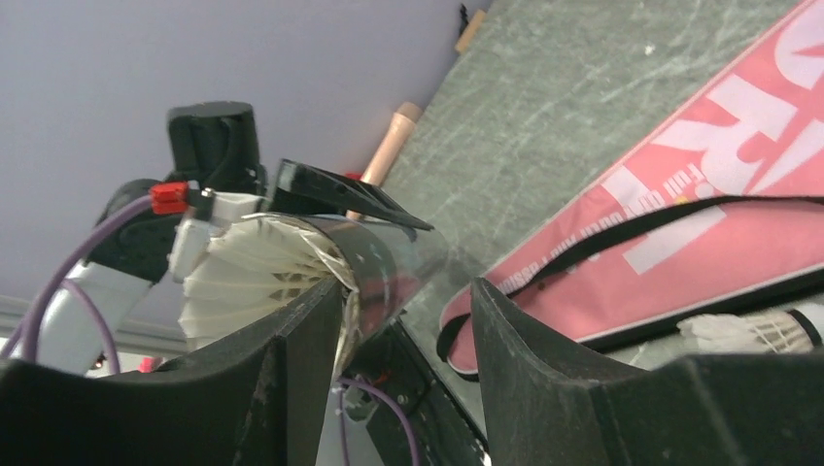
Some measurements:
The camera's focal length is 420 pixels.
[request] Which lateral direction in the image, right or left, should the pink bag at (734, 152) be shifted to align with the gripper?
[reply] left
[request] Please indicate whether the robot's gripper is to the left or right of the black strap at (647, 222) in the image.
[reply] left
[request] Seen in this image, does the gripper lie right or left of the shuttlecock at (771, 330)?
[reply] left
